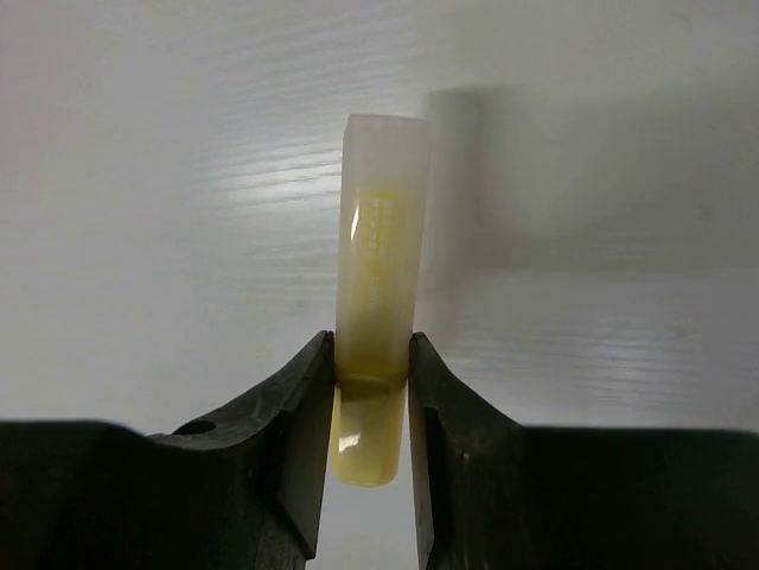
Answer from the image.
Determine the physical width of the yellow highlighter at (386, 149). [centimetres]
2.2 centimetres.
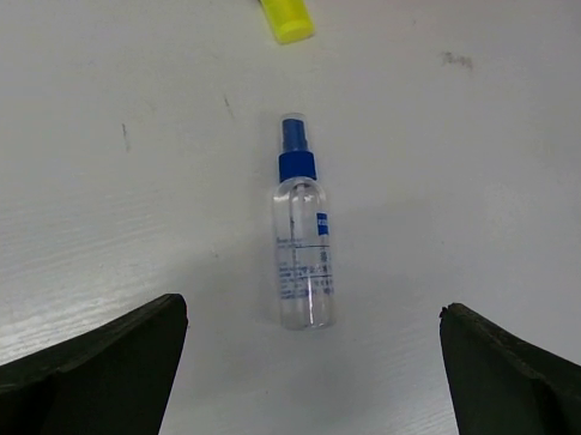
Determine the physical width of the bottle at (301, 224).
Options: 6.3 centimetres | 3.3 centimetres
3.3 centimetres
